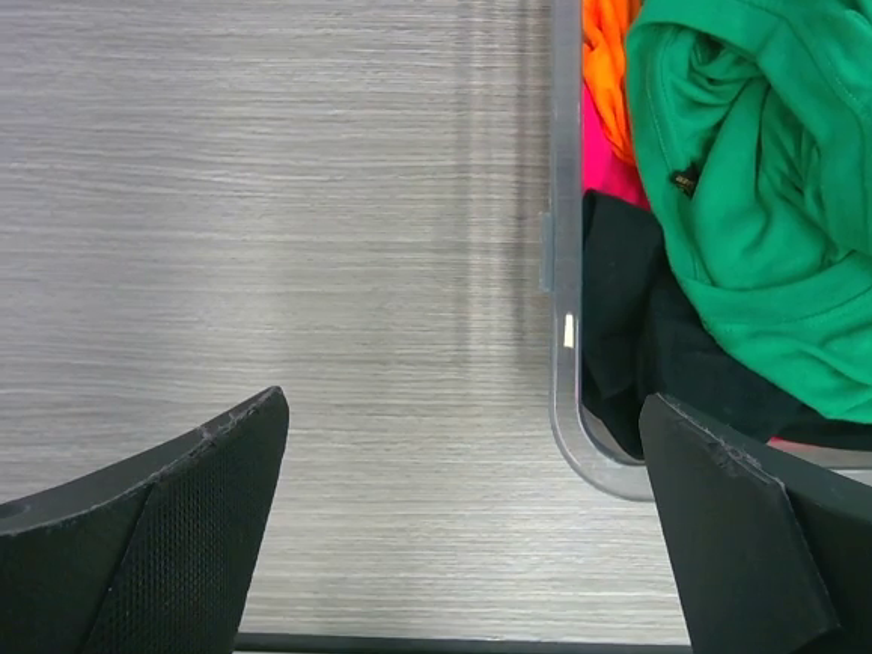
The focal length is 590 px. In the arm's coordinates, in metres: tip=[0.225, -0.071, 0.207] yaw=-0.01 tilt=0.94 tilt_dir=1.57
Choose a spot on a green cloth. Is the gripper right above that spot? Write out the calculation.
Green cloth: pixel (804, 86)
Spot straight below the gripper: (474, 386)
Error right in the picture ≈ 0.140 m
Error up in the picture ≈ 0.128 m
Picture right, in the arm's axes = (cos(yaw), sin(yaw)) = (cos(-0.01), sin(-0.01)) = (1.000, -0.010)
Picture up, in the arm's axes = (-sin(yaw), cos(yaw)) = (0.010, 1.000)
Move = error right × picture right + error up × picture up = 0.140 × (1.000, -0.010) + 0.128 × (0.010, 1.000) = (0.141, 0.127) m
New position = tip + move = (0.225, -0.071) + (0.141, 0.127) = (0.366, 0.056) m
Distance to move = √(0.141² + 0.127²) = 0.190 m
Lined up (within 0.02 m)? 0.190 ≥ 0.02, so no
